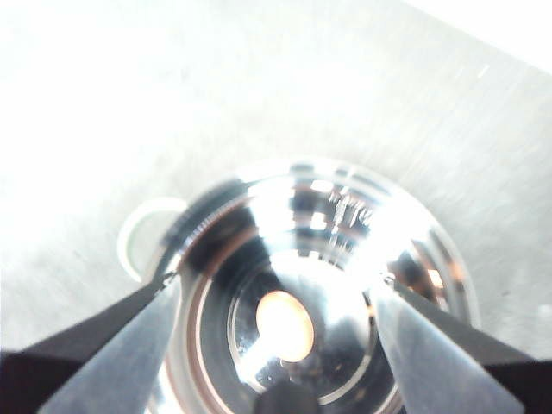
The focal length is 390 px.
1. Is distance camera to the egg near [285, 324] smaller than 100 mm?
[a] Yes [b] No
b
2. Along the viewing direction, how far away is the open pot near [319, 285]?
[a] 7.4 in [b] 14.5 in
b
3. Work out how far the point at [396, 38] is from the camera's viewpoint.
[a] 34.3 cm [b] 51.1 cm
b
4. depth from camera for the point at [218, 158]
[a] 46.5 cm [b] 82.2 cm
a
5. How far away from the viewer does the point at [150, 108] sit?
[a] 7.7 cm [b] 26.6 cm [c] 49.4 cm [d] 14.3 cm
c
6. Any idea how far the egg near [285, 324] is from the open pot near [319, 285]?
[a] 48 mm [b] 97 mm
a
